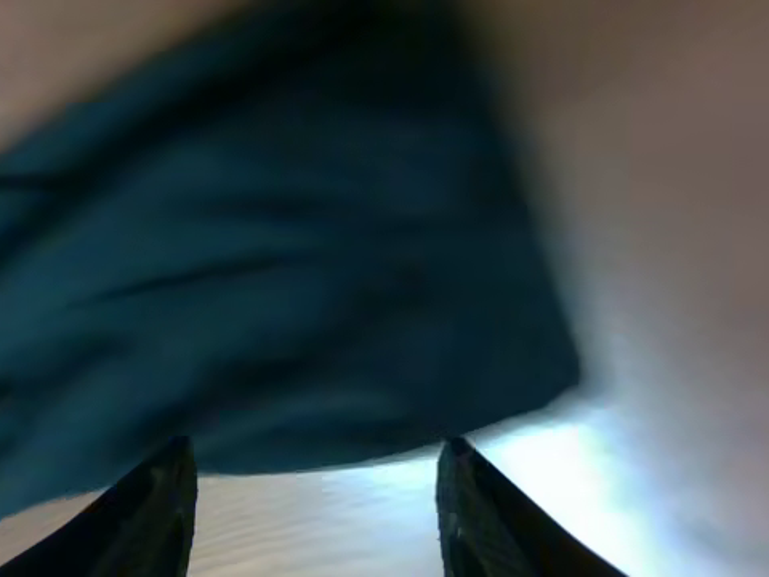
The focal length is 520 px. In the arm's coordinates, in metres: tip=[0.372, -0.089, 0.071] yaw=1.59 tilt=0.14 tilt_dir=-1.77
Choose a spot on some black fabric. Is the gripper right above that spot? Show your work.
Black fabric: at (234, 266)
Spot straight below the gripper: (353, 296)
Error right in the picture: about -0.040 m
Error up in the picture: about 0.008 m
Picture right, in the arm's axes = (cos(yaw), sin(yaw)) = (cos(1.59), sin(1.59)) = (-0.019, 1.000)
Picture up, in the arm's axes = (-sin(yaw), cos(yaw)) = (-1.000, -0.019)
Move = error right * picture right + error up * picture up = -0.040 * (-0.019, 1.000) + 0.008 * (-1.000, -0.019) = (-0.007, -0.040) m
Target = tip + move = (0.372, -0.089) + (-0.007, -0.040) = (0.365, -0.129) m
Length of the move = sqrt((-0.007)^2 + (-0.040)^2) = 0.041 m
Lined up (within 0.02 m)? 0.041 >= 0.02, so no
